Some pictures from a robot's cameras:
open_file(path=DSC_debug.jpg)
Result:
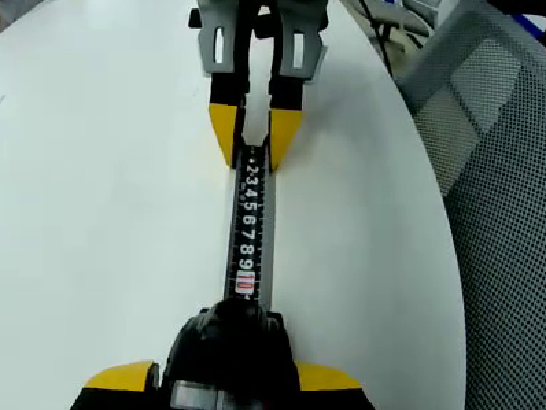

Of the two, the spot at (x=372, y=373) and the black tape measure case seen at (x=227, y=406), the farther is the spot at (x=372, y=373).
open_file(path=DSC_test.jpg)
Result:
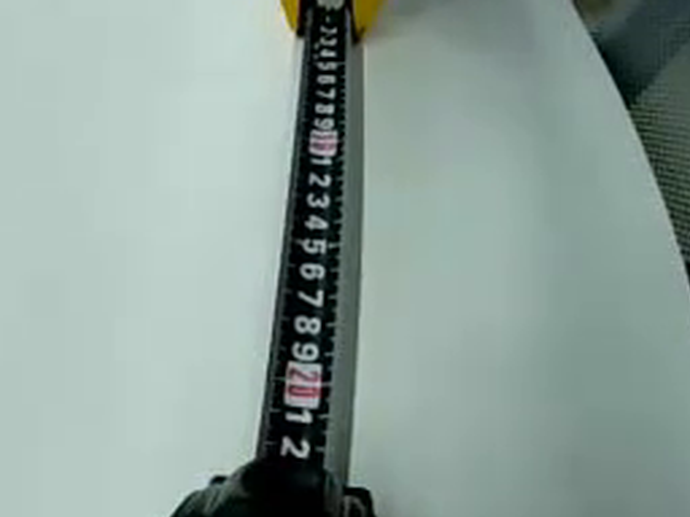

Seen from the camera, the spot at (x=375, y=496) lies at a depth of 16.4 cm.
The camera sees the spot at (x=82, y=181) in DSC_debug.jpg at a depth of 21.2 cm.
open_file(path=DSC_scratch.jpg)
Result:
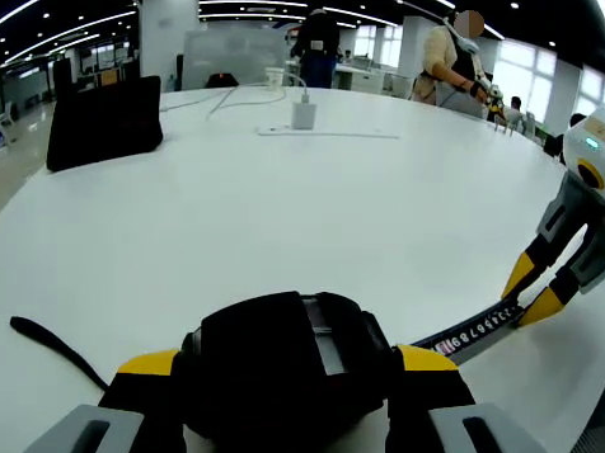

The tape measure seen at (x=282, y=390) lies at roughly 6.5 cm from the camera.
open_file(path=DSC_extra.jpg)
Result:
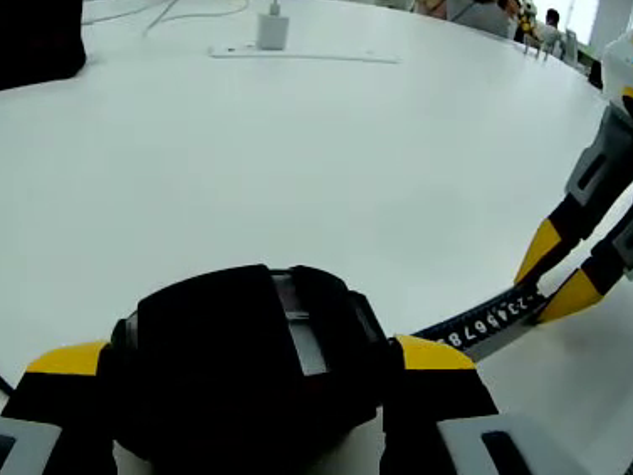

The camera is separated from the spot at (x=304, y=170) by 27.3 cm.
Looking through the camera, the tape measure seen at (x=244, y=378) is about 7.2 cm away.
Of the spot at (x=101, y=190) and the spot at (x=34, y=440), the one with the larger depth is the spot at (x=101, y=190).
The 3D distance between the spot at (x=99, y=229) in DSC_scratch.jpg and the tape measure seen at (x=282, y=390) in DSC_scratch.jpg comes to 26.8 cm.
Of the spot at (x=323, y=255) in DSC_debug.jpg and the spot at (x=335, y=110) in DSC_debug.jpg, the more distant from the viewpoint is the spot at (x=335, y=110) in DSC_debug.jpg.
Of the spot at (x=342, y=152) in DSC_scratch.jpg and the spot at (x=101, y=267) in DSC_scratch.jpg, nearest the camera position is the spot at (x=101, y=267) in DSC_scratch.jpg.
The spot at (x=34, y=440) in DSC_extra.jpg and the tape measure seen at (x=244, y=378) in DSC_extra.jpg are 4.9 cm apart.
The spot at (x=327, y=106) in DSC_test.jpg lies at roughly 24.8 cm from the camera.
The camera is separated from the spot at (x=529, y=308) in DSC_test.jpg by 20.3 cm.
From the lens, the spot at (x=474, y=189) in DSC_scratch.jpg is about 39.5 cm away.
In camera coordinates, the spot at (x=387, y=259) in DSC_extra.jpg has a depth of 22.4 cm.
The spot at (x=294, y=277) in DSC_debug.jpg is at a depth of 18.0 cm.
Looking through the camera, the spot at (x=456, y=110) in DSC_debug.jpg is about 24.6 cm away.
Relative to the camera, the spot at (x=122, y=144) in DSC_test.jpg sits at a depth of 24.4 cm.
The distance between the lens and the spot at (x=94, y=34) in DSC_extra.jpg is 45.4 cm.
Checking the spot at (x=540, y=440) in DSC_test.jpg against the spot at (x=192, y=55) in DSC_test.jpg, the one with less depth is the spot at (x=540, y=440) in DSC_test.jpg.
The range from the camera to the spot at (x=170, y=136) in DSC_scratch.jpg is 44.5 cm.
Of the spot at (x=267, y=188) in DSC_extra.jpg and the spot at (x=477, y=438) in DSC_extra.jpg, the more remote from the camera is the spot at (x=267, y=188) in DSC_extra.jpg.
